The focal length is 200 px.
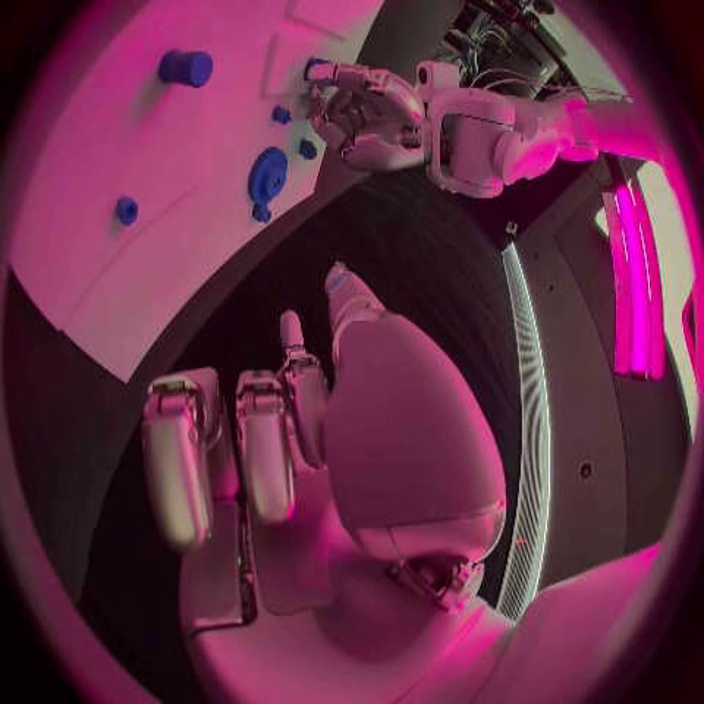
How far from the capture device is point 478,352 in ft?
3.550

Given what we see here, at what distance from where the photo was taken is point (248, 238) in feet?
0.829

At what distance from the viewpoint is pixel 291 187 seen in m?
0.270

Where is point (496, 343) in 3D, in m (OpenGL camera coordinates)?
(1.103, 0.044, -1.208)

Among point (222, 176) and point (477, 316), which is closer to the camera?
point (222, 176)

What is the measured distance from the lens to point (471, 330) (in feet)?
3.668

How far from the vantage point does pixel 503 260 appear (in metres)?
1.929

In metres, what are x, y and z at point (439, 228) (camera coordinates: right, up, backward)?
(0.757, 0.808, -1.393)

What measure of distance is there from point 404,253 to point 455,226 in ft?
3.157

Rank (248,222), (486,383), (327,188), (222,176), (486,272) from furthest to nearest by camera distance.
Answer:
(486,272) → (486,383) → (327,188) → (248,222) → (222,176)

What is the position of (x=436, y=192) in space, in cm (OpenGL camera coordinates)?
(93.2, 131.9, -167.7)

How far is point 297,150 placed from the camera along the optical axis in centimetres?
22.0

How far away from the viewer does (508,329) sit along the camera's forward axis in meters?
1.374

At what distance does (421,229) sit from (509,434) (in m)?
1.287

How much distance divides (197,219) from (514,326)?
2.159 m

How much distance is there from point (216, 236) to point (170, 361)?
0.528 ft

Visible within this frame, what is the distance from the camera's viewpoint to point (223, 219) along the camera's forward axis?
0.184 meters

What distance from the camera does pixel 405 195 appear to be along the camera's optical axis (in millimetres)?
1360

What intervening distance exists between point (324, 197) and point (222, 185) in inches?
13.17

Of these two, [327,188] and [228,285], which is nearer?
[228,285]

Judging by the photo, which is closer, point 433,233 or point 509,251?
point 433,233

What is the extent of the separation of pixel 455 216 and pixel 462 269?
71.5 centimetres

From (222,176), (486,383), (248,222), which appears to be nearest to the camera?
(222,176)
